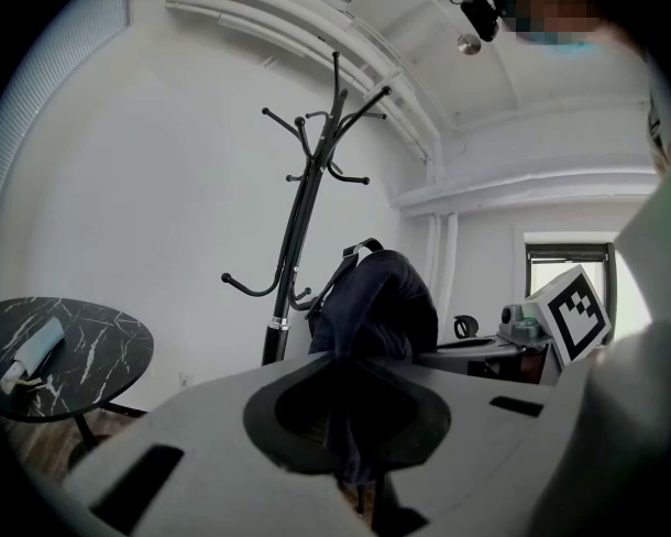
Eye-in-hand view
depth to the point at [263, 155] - 85.6 cm.
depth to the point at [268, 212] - 90.4 cm.
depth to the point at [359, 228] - 130.8 cm.
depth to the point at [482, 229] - 122.0 cm.
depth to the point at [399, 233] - 164.2 cm.
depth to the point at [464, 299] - 121.4 cm.
